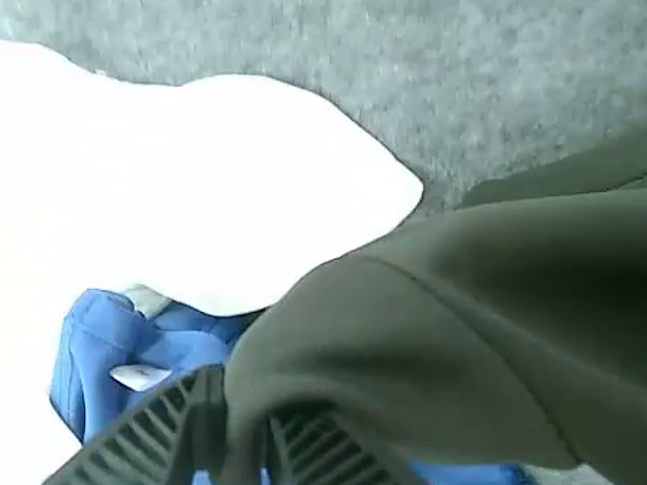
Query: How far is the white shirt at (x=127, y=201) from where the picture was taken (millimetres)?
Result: 265 millimetres
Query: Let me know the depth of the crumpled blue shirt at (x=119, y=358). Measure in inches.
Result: 8.2 inches
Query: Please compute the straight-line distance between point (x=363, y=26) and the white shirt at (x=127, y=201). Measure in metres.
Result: 0.118 metres
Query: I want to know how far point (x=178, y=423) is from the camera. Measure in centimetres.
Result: 10.8 centimetres
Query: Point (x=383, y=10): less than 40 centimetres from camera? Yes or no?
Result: yes
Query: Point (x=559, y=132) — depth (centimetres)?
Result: 24.0 centimetres
